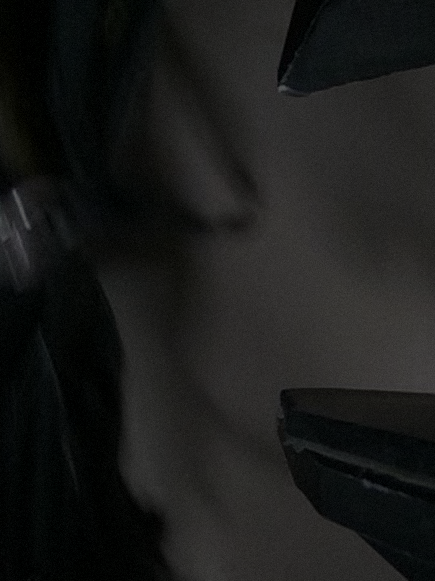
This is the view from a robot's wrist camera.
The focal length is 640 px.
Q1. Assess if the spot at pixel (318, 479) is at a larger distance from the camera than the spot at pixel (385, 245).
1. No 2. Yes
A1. 1

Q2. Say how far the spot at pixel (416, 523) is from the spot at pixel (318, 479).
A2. 1.5 centimeters.

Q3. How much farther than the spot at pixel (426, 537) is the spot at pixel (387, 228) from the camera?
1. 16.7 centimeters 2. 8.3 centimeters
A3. 2

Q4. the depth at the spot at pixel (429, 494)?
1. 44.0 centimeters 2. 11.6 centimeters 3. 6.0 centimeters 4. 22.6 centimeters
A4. 3

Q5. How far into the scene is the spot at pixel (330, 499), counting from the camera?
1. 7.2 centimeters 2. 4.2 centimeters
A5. 1

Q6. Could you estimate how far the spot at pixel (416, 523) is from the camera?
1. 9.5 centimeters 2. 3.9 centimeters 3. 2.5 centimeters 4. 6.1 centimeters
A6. 4

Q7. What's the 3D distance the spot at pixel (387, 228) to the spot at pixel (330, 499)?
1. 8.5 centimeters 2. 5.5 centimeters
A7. 1

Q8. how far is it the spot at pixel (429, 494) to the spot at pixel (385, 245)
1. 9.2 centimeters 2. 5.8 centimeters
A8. 1

